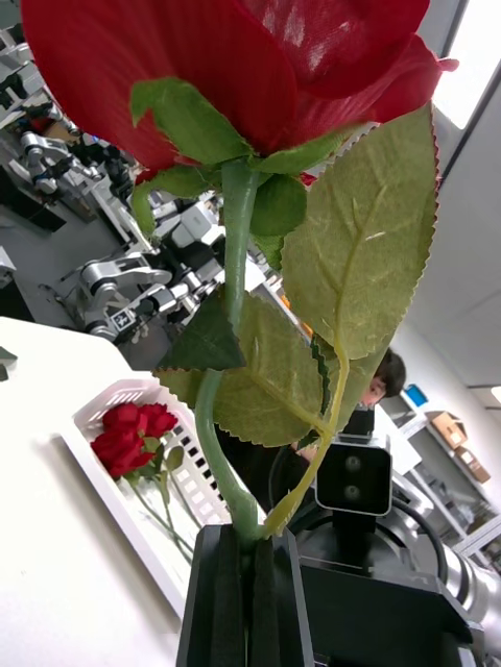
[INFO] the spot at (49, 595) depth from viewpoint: 399 millimetres
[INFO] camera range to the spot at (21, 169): 3458 millimetres
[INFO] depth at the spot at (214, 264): 2241 millimetres
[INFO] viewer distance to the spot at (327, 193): 99 millimetres
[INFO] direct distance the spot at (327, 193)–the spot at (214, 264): 2179 millimetres
